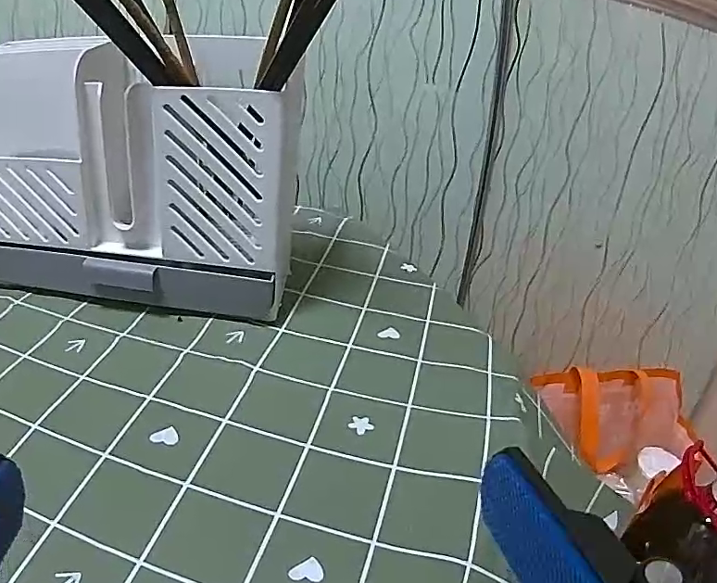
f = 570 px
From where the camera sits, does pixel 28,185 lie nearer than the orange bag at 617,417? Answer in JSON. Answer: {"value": true}
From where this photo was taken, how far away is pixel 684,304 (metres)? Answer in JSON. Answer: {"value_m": 0.720}
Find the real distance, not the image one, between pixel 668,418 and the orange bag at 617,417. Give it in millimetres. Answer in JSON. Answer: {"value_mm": 80}
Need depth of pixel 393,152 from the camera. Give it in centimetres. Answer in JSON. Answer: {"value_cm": 73.6}
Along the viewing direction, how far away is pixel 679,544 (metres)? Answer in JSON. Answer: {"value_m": 0.485}
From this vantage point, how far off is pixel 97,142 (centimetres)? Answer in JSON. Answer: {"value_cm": 33.6}
